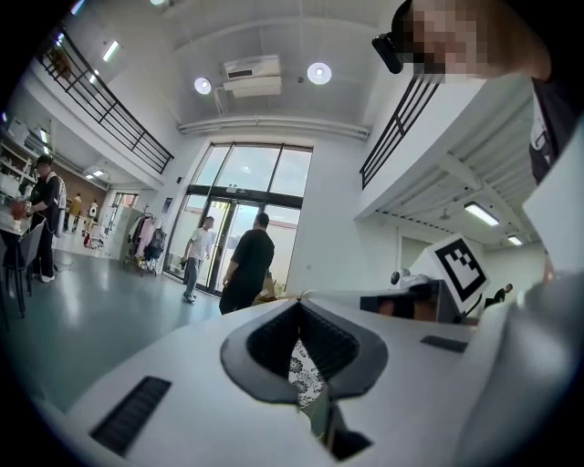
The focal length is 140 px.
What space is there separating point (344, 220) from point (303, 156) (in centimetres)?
219.9

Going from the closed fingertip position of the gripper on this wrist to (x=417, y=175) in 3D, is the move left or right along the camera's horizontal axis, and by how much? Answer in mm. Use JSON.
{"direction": "right", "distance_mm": 1415}

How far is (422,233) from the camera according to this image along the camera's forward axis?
2704mm

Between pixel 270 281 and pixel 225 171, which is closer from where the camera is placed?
pixel 270 281

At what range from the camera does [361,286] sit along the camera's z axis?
8.417 feet

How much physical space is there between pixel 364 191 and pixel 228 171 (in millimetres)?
3686

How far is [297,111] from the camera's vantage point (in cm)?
343.4

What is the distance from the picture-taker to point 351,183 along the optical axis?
306.2cm

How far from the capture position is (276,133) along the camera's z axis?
11.288 feet

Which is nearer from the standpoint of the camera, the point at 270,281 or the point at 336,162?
the point at 270,281

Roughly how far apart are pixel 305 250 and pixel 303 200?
3.670 feet

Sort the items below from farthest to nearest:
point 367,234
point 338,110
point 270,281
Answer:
point 338,110, point 367,234, point 270,281

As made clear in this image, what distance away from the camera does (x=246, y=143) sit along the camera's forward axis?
384.5 cm

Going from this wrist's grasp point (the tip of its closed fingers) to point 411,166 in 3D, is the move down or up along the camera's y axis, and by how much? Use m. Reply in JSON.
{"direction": "up", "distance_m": 0.757}

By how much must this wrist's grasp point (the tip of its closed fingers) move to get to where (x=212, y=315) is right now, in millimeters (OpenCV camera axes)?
(-1432, 1408, 1885)

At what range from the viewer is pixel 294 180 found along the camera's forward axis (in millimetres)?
3464

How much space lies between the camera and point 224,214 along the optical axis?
334.2 cm

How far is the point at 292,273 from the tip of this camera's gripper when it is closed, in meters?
2.708

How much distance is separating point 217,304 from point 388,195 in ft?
12.154

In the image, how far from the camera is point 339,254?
2733 millimetres

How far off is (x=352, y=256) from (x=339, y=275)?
0.480m

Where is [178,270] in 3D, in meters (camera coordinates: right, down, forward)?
(-3.184, 1.067, 3.093)

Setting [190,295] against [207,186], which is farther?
[207,186]

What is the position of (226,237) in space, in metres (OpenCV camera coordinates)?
(-1.639, 0.137, 3.192)

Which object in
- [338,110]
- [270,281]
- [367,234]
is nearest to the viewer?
[270,281]

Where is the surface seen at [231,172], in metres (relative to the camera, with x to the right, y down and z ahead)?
(-1.823, -1.743, 3.667)

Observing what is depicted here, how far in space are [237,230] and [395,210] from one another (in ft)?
11.888
